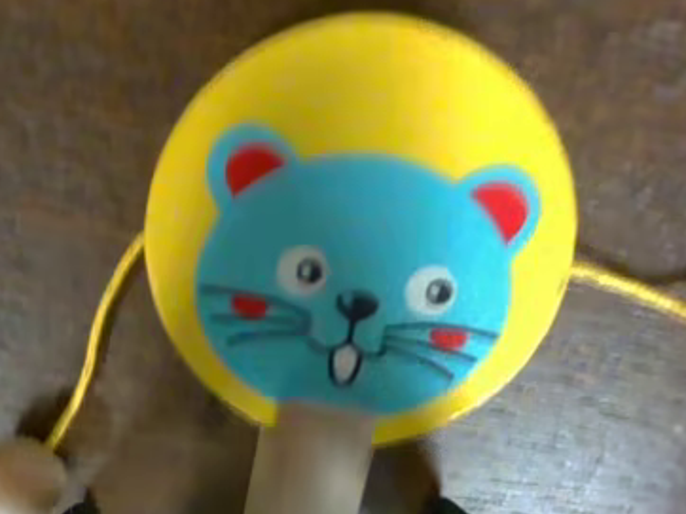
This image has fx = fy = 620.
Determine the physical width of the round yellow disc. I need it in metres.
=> 0.050 m
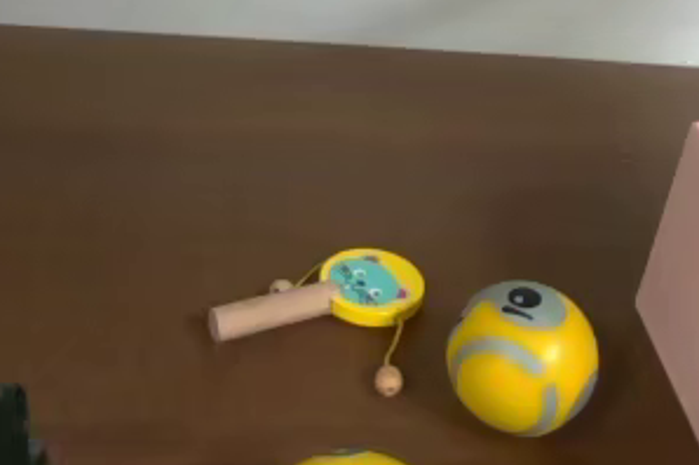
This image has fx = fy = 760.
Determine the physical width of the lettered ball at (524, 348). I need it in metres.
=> 0.054 m
